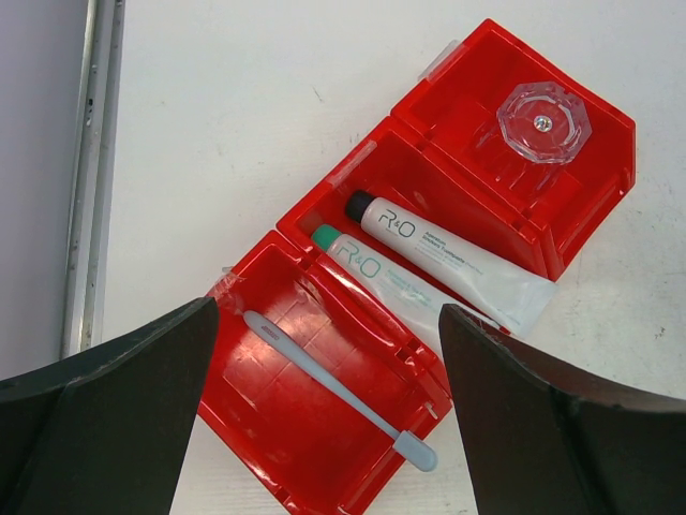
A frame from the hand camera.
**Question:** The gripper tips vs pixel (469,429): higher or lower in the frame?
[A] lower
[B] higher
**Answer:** [B]

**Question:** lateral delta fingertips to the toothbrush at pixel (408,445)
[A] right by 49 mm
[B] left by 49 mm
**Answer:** [A]

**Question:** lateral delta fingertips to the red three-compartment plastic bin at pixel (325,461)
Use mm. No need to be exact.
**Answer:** Left by 7 mm

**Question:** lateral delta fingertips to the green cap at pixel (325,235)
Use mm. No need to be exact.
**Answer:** Left by 10 mm

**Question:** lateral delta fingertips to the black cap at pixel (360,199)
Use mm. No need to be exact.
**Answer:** Right by 18 mm

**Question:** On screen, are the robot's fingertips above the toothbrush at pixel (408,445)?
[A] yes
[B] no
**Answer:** [A]

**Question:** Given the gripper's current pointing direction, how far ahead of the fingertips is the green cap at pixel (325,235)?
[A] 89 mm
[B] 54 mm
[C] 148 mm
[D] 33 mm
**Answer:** [C]

